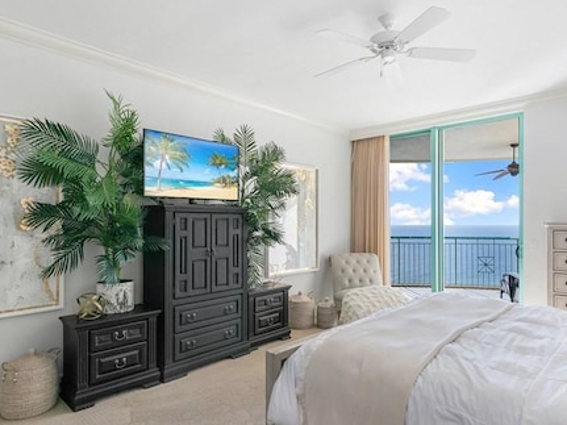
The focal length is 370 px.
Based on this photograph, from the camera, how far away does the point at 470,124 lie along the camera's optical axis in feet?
15.9

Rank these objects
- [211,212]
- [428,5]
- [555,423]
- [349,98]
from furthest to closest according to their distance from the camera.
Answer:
[349,98]
[211,212]
[428,5]
[555,423]

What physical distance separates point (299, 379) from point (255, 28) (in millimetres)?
2437

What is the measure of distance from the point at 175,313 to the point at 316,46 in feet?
8.47

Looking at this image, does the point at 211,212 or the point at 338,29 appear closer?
the point at 338,29

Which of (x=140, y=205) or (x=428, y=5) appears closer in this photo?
(x=428, y=5)

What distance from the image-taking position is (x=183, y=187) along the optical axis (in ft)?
11.7

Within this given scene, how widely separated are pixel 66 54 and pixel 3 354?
240cm

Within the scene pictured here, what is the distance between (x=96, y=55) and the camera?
3317 millimetres

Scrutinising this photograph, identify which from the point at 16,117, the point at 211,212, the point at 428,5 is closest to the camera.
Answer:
the point at 428,5

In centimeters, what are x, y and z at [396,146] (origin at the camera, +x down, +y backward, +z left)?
(-102, -574, -178)

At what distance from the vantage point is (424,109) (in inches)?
187

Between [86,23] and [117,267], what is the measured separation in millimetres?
1853

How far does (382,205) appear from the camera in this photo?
5.57 m

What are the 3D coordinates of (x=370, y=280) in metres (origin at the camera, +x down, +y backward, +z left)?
(0.97, -5.20, -1.24)

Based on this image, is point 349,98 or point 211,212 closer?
point 211,212

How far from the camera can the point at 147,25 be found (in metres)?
2.87

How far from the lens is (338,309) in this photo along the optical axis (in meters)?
4.80

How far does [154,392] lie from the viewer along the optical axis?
3.05 metres

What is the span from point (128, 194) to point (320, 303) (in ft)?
9.33

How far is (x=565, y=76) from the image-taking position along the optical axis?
3564 millimetres

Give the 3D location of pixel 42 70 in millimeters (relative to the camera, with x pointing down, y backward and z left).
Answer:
(-1120, -3112, 1890)

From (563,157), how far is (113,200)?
15.0 ft
